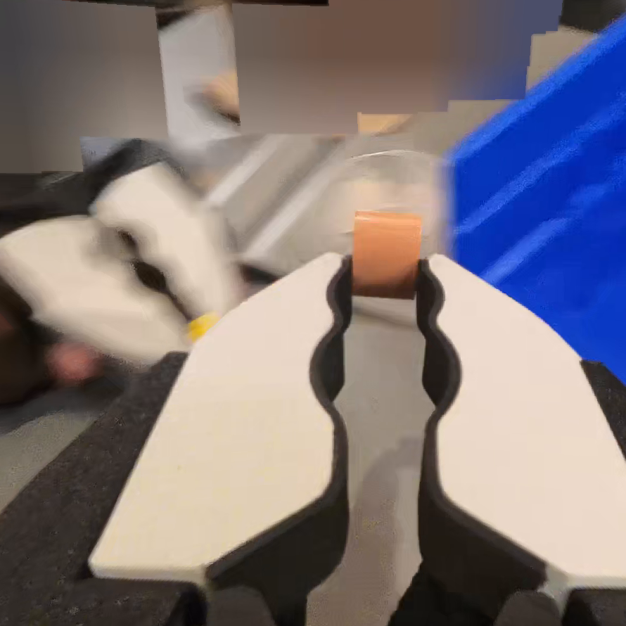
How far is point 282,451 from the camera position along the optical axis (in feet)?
0.259

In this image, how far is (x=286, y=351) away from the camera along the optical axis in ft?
0.319

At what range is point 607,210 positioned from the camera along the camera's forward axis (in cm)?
21.1

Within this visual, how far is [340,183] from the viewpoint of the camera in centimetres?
36.2

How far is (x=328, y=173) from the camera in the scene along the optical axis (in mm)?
374

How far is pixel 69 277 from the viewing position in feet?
0.662

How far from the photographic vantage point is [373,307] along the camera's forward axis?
0.313 metres

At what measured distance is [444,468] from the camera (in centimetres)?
7.5

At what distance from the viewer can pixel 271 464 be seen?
0.077 m
